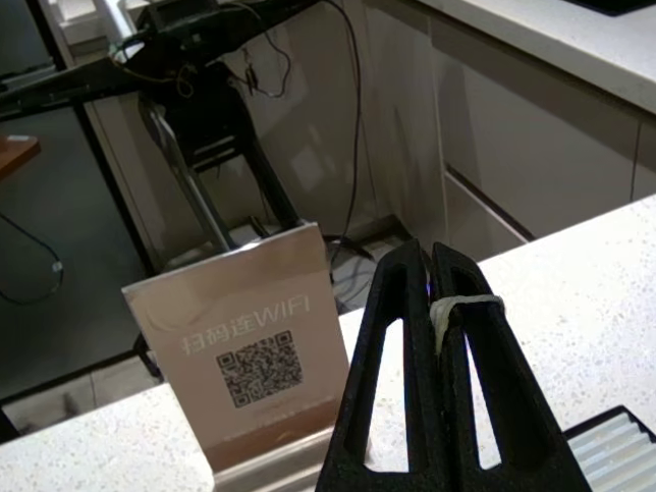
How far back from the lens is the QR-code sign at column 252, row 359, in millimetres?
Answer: Estimated at 379 mm.
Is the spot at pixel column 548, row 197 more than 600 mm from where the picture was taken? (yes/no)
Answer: Yes
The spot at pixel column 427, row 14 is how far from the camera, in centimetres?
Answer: Maybe 131.3 cm.
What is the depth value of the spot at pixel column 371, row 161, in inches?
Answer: About 72.8 in.
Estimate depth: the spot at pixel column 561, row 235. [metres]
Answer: About 0.558 m.
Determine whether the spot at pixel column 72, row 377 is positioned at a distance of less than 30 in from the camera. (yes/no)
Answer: No
